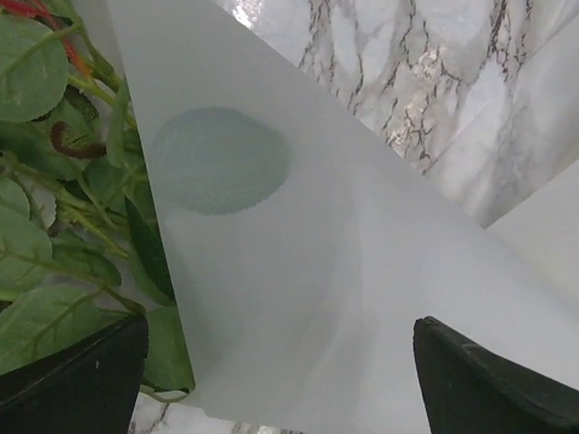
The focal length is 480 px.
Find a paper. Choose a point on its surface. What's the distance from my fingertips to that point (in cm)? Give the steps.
Where the fingertips would meet: pixel (278, 327), depth ≈ 14.9 cm
Paper: pixel (304, 286), depth ≈ 17.7 cm
Forward = object depth - fingertip depth = 17.7 - 14.9 = 2.8 cm
Right of the fingertips ≈ 0.9 cm
Down from the fingertips ≈ -1.2 cm
Total distance = sqrt(forward^2 + right^2 + down^2) = sqrt(2.8^2 + 0.9^2 + (-1.2)^2) = 3.2 cm
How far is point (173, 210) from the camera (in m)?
0.156
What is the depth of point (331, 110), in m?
0.186
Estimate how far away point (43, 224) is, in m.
0.179
